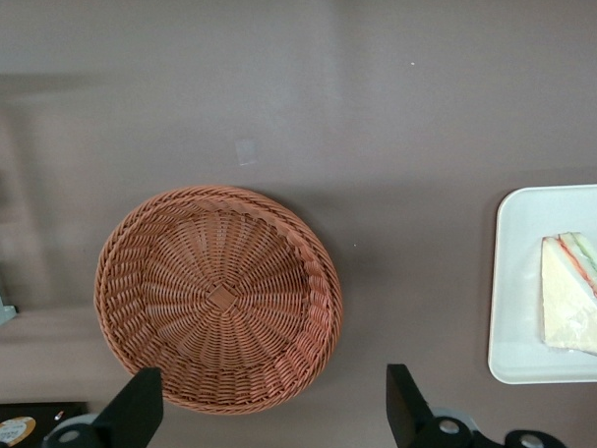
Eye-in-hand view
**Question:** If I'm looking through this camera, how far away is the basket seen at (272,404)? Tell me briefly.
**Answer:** Around 473 mm.

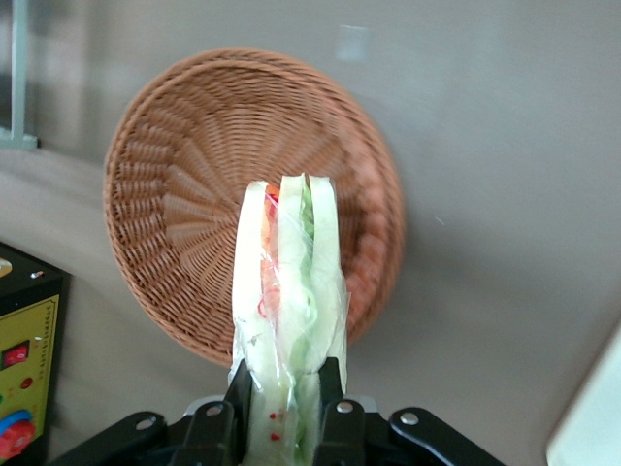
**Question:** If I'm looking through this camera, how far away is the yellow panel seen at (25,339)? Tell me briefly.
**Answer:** Around 455 mm.

